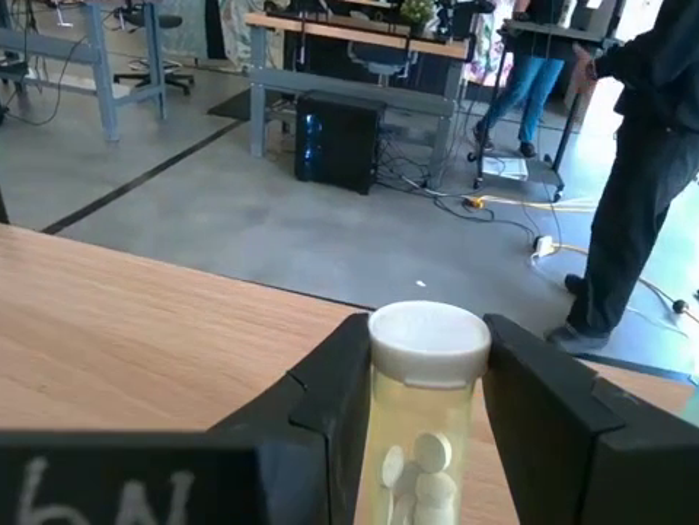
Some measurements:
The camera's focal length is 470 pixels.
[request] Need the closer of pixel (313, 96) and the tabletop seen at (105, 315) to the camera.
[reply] The tabletop seen at (105, 315) is in front.
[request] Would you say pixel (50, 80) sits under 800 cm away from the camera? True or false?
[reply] True
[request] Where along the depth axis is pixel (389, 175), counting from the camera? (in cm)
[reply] Pixel (389, 175) sits about 311.4 cm away.
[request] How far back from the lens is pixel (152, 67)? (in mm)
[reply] Around 3628 mm.
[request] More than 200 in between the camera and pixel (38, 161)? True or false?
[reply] False
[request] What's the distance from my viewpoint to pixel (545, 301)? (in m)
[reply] Its depth is about 2.114 m.
